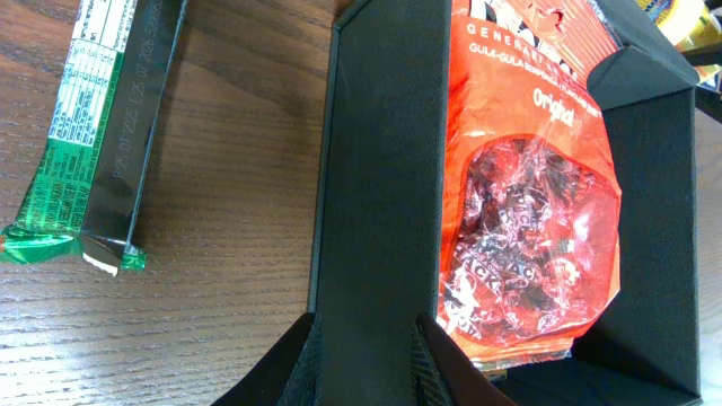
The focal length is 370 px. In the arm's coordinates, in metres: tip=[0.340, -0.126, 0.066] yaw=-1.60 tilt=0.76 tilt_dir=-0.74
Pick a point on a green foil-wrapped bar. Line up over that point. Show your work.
Green foil-wrapped bar: pixel (97, 124)
Spot straight below the gripper: (268, 293)
Offset right in the image: about -0.064 m
Offset up in the image: about 0.060 m
Image right, in the arm's axes = (cos(yaw), sin(yaw)) = (cos(-1.60), sin(-1.60)) = (-0.029, -1.000)
Image up, in the arm's axes = (-sin(yaw), cos(yaw)) = (1.000, -0.029)
Move = offset right * image right + offset up * image up = -0.064 * (-0.029, -1.000) + 0.060 * (1.000, -0.029) = (0.062, 0.062) m
Target = tip + move = (0.340, -0.126) + (0.062, 0.062) = (0.402, -0.064) m
Length of the move = sqrt(0.062^2 + 0.062^2) = 0.088 m
Lined up before moving (within 0.02 m)? 0.088 >= 0.02, so no
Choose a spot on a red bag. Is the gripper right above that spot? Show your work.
Red bag: pixel (530, 193)
Spot straight below the gripper: (268, 293)
Offset right in the image: about 0.072 m
Offset up in the image: about 0.042 m
Image right, in the arm's axes = (cos(yaw), sin(yaw)) = (cos(-1.60), sin(-1.60)) = (-0.029, -1.000)
Image up, in the arm's axes = (-sin(yaw), cos(yaw)) = (1.000, -0.029)
Move = offset right * image right + offset up * image up = 0.072 * (-0.029, -1.000) + 0.042 * (1.000, -0.029) = (0.040, -0.073) m
Target = tip + move = (0.340, -0.126) + (0.040, -0.073) = (0.380, -0.199) m
Length of the move = sqrt(0.040^2 + (-0.073)^2) = 0.083 m
Lined up (within 0.02 m)? 0.083 >= 0.02, so no
